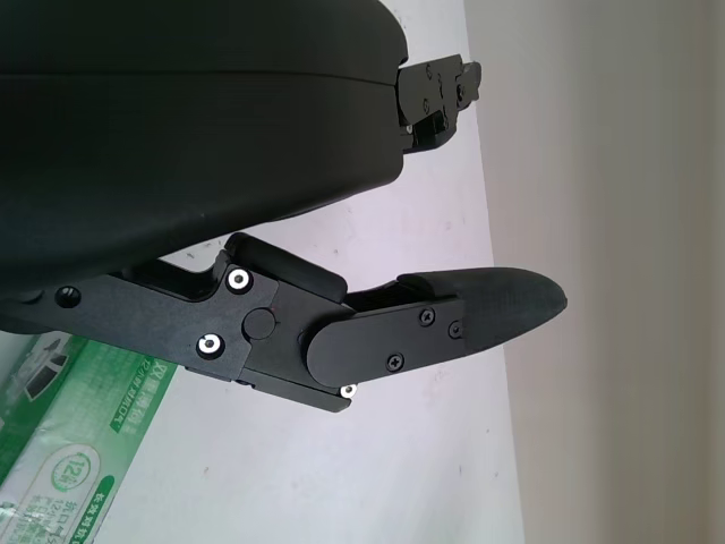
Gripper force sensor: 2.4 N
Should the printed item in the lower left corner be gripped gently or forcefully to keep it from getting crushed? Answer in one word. Gently
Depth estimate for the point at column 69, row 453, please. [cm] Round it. 9
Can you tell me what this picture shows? Black mechanical gripper fingers reach over a white surface, with a green and white printed package in the lower left corner and a plain pale area along the right.
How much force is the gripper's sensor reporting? 2.4 N
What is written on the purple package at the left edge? The package there is green and white rather than purple, and its print includes the number 12.
